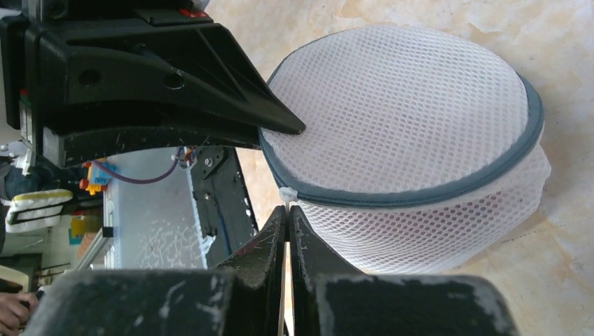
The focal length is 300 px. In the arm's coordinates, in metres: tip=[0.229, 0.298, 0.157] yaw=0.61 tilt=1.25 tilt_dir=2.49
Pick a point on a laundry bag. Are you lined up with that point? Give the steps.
Laundry bag: at (413, 167)
Going straight down, the gripper lands at: (408, 227)
Gap right in the picture ≈ 0.049 m
Gap up in the picture ≈ 0.021 m
Picture right, in the arm's axes = (cos(yaw), sin(yaw)) = (cos(0.61), sin(0.61)) = (0.820, 0.573)
Picture up, in the arm's axes = (-sin(yaw), cos(yaw)) = (-0.573, 0.820)
Move = gap right × picture right + gap up × picture up = 0.049 × (0.820, 0.573) + 0.021 × (-0.573, 0.820) = (0.028, 0.045) m
Goal = tip + move = (0.229, 0.298) + (0.028, 0.045) = (0.257, 0.343) m
Length of the move = √(0.028² + 0.045²) = 0.053 m
Lined up (within 0.02 m)? 0.053 ≥ 0.02, so no
